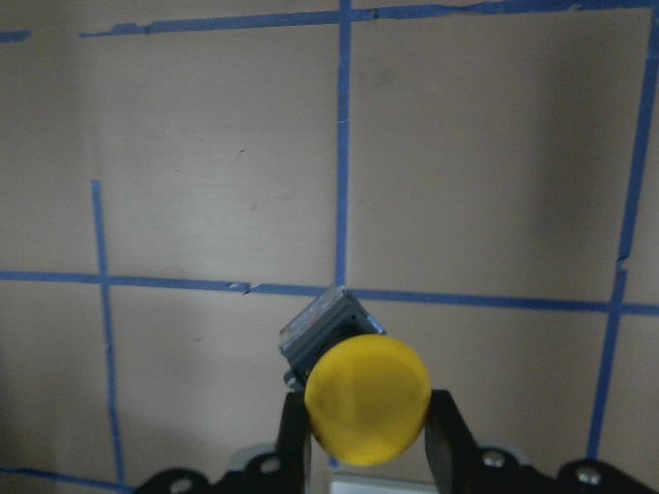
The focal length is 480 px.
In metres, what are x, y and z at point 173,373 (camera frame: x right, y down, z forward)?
(-0.167, 0.133, 0.505)

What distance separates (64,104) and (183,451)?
0.38m

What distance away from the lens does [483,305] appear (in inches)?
16.92

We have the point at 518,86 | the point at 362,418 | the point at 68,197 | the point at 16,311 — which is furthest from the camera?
the point at 16,311

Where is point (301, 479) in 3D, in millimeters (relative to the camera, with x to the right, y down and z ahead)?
(-7, 56, 115)

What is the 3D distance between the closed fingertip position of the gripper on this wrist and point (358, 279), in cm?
28.7

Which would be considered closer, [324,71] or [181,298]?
[324,71]

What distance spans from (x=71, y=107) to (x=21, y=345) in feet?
0.90

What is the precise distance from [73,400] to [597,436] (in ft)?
1.78

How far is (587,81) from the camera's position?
0.38 m

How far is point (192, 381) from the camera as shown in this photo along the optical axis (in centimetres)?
50.3

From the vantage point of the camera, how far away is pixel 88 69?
449 millimetres

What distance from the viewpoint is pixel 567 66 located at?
37.6cm

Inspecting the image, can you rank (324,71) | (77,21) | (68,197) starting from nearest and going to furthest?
1. (324,71)
2. (77,21)
3. (68,197)

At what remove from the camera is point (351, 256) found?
0.44 metres

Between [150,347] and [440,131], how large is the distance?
361mm

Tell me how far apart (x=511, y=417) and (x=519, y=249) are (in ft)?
0.53

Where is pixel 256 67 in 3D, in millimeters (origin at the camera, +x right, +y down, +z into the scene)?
(-66, -158, 420)

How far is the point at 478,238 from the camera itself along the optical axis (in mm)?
418

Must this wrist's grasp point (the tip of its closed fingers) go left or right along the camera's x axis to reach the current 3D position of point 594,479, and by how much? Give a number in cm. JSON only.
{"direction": "right", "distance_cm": 4.4}

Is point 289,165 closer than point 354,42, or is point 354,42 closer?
point 354,42

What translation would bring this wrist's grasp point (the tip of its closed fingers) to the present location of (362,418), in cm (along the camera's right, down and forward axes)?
(-0.2, -0.7, -1.8)

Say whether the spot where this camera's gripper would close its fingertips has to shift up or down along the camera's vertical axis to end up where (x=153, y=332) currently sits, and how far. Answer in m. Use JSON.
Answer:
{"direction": "down", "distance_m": 0.032}

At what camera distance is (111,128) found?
45.7cm

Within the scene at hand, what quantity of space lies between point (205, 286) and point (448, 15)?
32.7 centimetres

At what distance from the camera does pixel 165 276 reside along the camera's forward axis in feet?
1.58

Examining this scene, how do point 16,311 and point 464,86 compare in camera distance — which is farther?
point 16,311
